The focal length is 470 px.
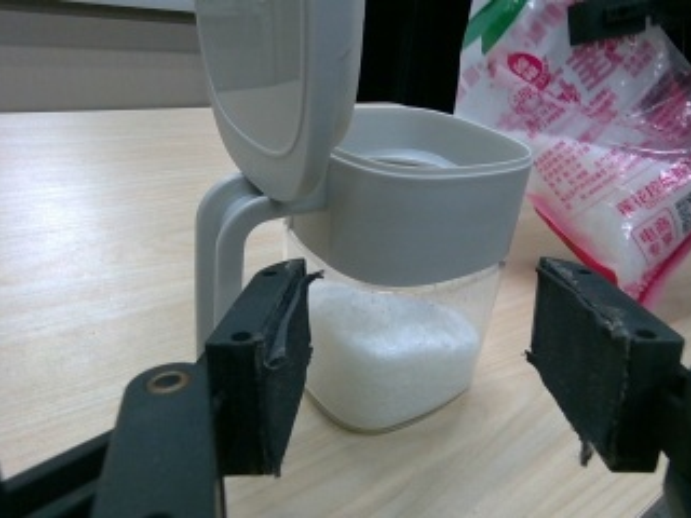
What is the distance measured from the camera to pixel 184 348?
21.1 cm

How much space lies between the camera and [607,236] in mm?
257

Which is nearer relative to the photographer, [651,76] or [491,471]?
[491,471]

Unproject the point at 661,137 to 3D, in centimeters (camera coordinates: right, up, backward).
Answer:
(18.7, 7.2, -26.1)

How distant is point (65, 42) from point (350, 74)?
167.5cm

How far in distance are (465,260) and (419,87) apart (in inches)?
53.44

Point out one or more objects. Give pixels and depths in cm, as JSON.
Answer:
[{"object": "jar", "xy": [404, 268], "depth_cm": 13.7}]

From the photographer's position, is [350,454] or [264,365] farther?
[350,454]

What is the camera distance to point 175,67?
5.277ft

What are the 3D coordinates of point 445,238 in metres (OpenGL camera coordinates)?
(0.030, 0.006, -0.135)

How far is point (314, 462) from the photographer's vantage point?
0.164 m

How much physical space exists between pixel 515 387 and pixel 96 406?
0.550ft

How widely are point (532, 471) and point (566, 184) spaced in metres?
0.180

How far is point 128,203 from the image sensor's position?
1.093ft

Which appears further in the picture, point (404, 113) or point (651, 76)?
point (651, 76)

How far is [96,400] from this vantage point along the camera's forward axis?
18.3 cm

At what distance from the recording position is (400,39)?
1401 millimetres

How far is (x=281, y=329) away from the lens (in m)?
0.082
